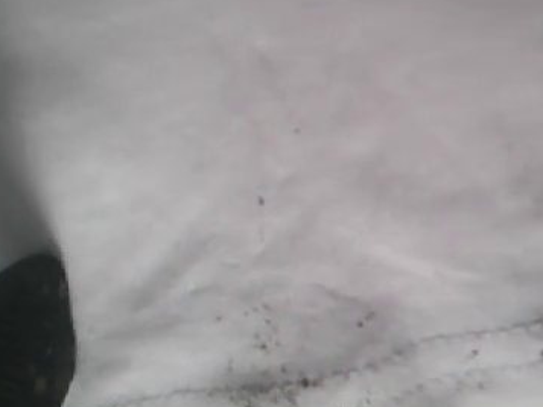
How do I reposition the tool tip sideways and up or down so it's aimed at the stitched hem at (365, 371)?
3 millimeters to the right and 10 millimeters down
